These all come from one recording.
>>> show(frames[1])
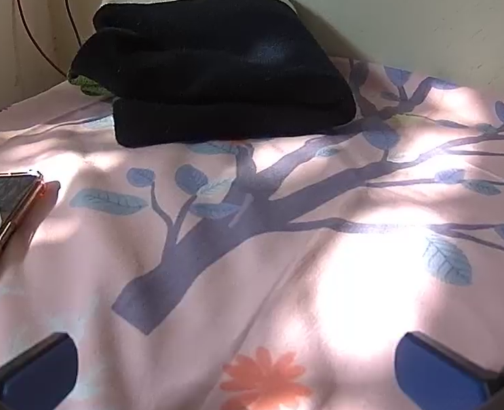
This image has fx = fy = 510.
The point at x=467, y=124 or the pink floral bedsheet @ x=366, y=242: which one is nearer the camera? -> pink floral bedsheet @ x=366, y=242
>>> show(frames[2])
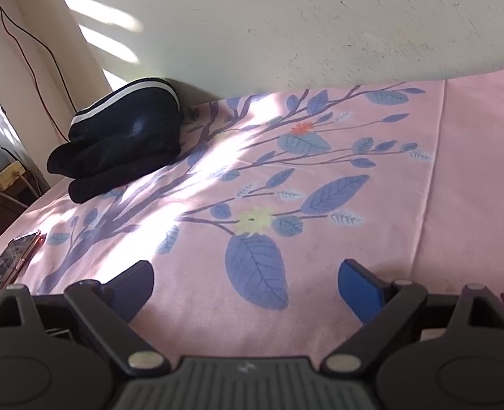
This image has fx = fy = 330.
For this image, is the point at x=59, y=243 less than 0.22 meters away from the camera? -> no
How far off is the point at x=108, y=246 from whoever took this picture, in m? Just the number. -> 0.277
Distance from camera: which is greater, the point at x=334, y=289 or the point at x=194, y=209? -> point at x=194, y=209
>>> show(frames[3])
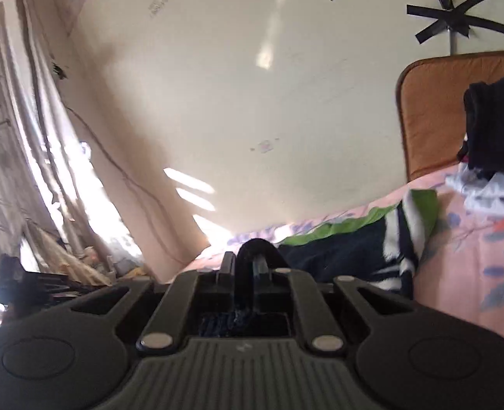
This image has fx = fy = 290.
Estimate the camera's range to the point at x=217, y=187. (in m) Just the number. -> 0.826
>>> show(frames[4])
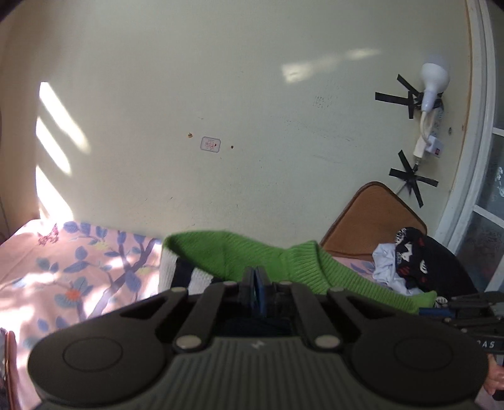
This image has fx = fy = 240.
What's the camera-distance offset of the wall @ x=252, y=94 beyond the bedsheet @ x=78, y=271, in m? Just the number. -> 0.084
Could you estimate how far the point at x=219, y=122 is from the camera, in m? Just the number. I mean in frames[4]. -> 0.384
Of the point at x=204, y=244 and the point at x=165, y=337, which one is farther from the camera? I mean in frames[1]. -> point at x=204, y=244
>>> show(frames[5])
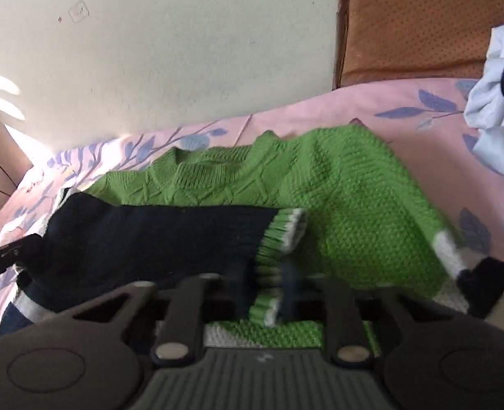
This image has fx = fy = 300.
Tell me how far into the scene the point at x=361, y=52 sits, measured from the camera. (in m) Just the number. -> 0.249
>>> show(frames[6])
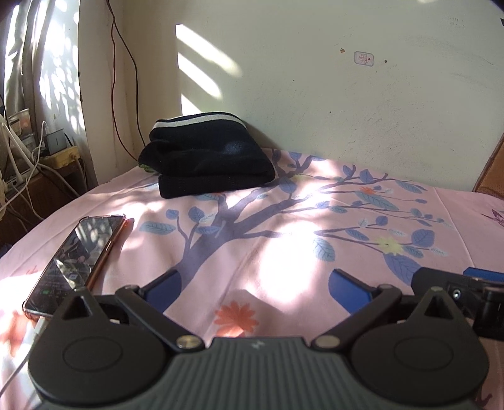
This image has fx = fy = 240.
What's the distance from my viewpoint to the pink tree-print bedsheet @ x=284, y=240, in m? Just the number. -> 0.226
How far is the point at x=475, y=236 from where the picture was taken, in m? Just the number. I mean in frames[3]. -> 0.250
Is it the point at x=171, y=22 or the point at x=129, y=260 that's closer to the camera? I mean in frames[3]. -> point at x=171, y=22
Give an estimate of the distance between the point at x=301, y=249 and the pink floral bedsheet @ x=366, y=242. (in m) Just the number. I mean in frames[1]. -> 0.031
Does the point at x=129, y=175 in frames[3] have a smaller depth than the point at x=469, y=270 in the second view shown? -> no
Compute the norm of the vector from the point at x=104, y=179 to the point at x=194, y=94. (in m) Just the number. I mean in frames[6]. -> 0.311
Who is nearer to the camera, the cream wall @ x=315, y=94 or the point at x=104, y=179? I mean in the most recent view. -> cream wall @ x=315, y=94
